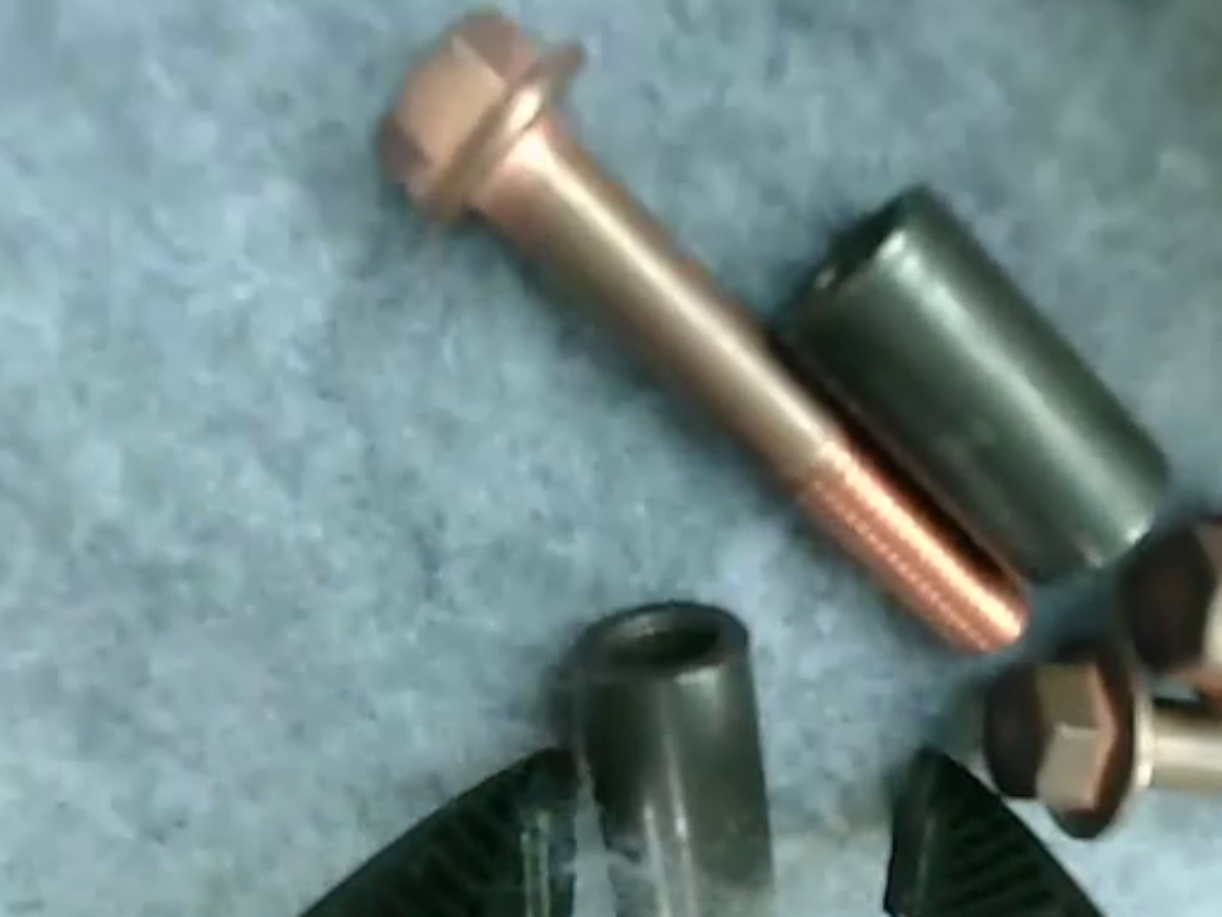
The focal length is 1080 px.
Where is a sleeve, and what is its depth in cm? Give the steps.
Location: (674, 785)
Opposite edges: (593, 794), (763, 775)
Apparent span = √((763 − 593)² + (794 − 775)²) = 171 px
True span ≈ 1.8 cm
Depth = focal length × true span ÷ apparent span = 1080 × 1.8 ÷ 171 = 11.4 cm
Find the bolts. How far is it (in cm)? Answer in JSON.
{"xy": [684, 362], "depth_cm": 9.6}
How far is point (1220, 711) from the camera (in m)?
0.107
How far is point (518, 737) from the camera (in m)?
0.120
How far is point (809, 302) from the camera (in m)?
0.092
